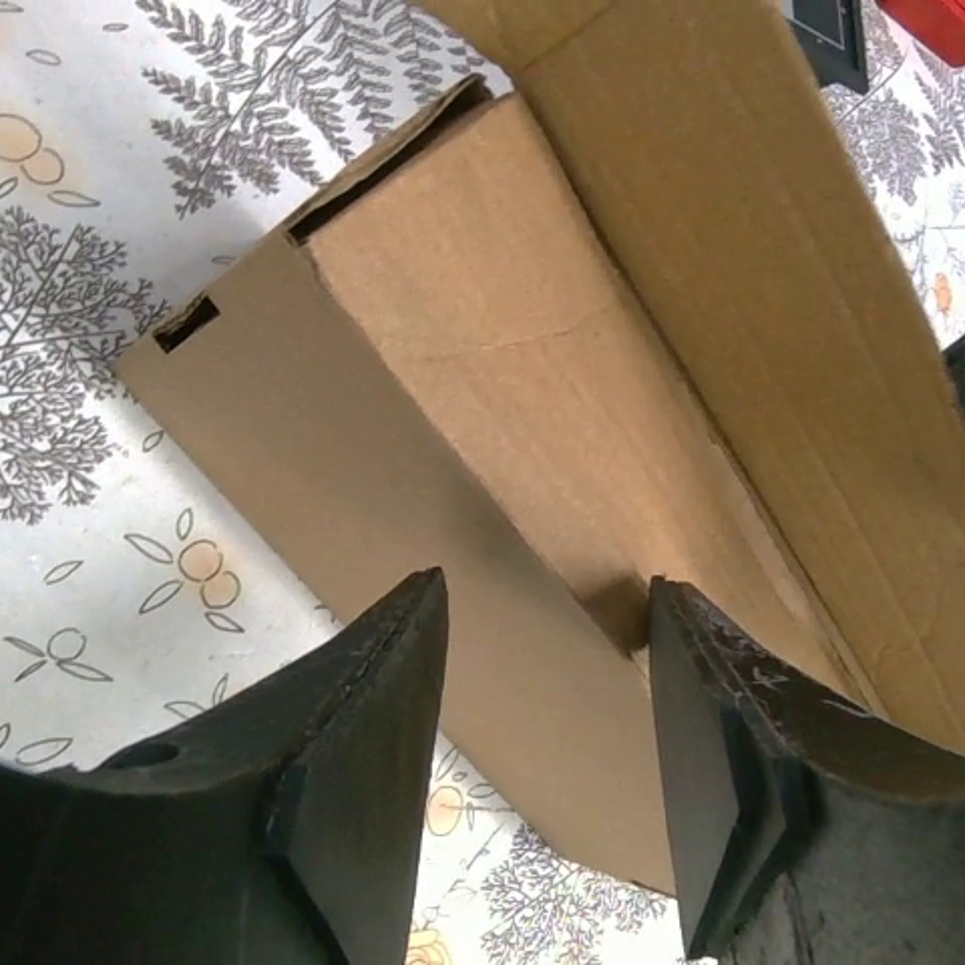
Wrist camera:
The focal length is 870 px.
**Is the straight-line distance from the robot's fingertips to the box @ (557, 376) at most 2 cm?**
no

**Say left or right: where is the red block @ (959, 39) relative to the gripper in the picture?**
right

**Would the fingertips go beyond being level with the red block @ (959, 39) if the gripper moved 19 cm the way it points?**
no

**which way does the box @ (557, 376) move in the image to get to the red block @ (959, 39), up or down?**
up

